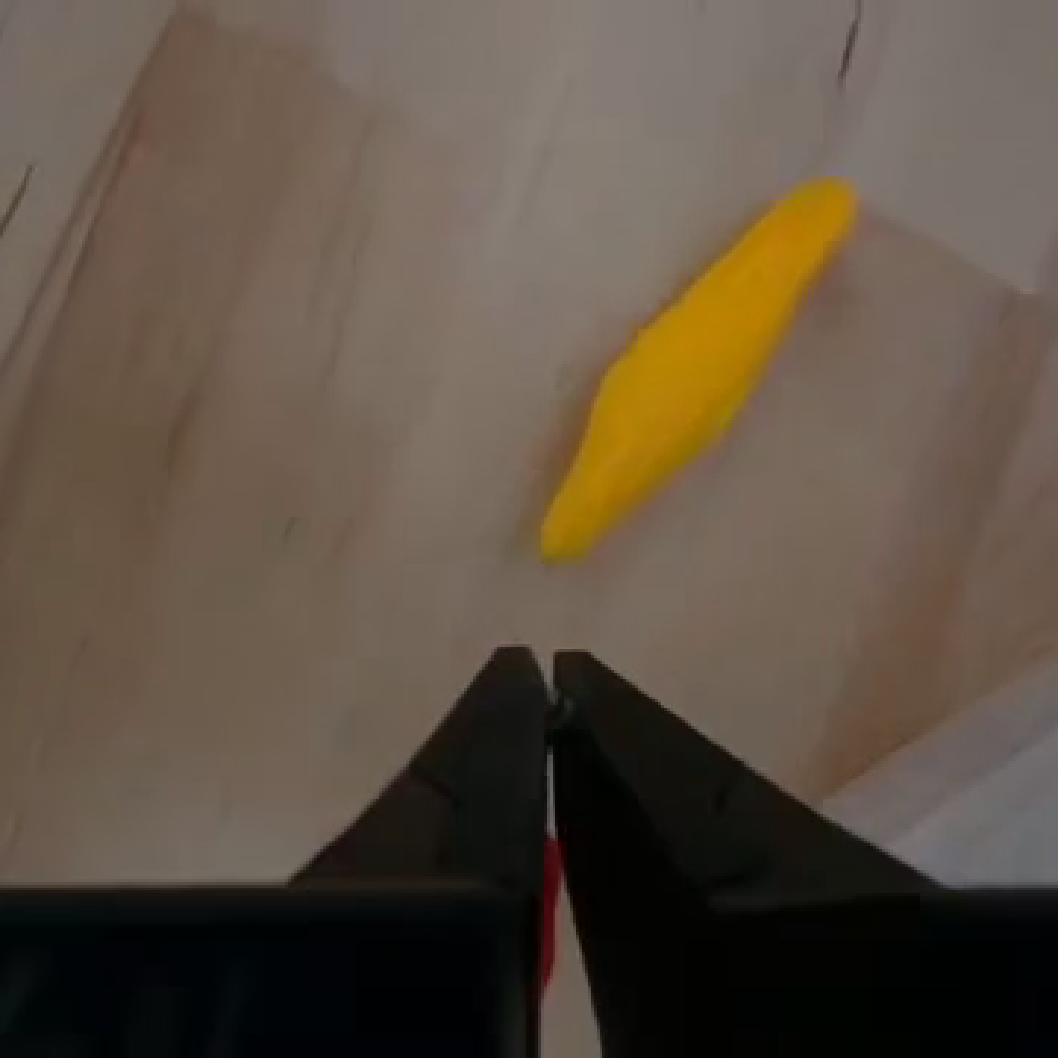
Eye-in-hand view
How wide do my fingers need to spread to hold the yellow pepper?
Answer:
I'd put it at 17 millimetres.
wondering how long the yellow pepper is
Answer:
around 69 millimetres
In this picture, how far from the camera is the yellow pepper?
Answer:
Depth: 126 millimetres.
